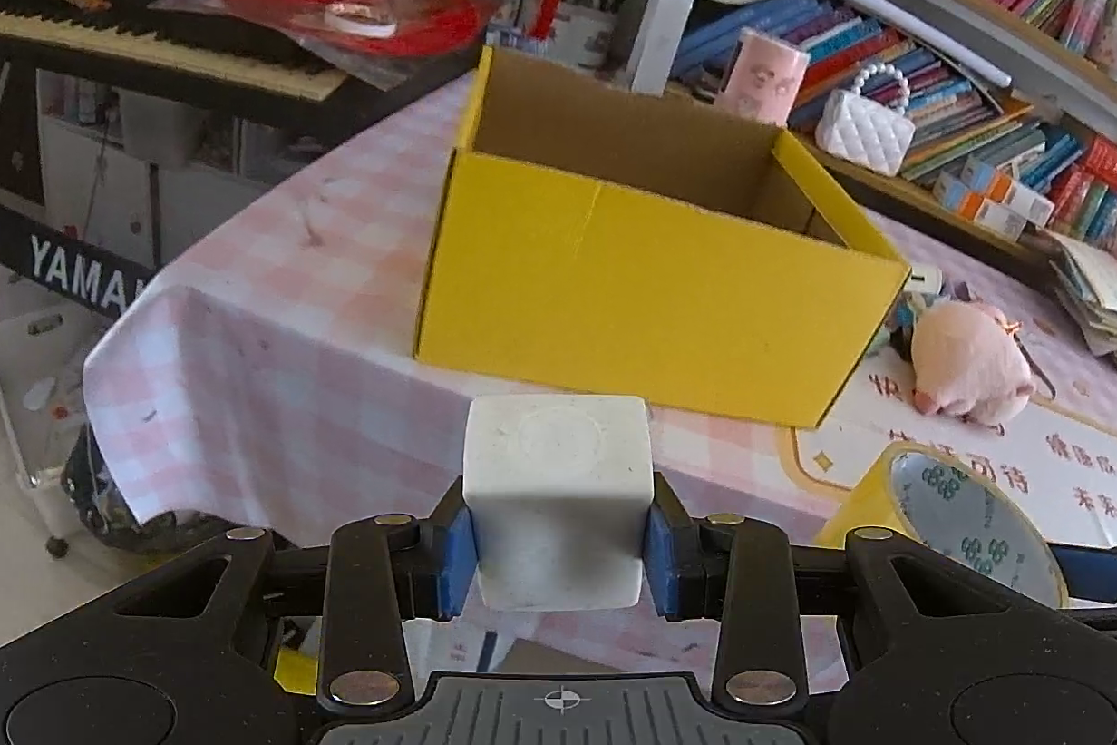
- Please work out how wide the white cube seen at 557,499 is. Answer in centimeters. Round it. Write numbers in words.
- Three centimetres
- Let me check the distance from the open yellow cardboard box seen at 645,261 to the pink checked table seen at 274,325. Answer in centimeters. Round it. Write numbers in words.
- Twenty centimetres
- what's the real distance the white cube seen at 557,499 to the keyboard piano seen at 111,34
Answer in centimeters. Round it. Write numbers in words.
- Eighty-one centimetres
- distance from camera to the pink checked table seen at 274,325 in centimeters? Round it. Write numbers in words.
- Thirty-four centimetres
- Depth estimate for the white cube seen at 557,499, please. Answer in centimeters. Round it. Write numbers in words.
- Twelve centimetres
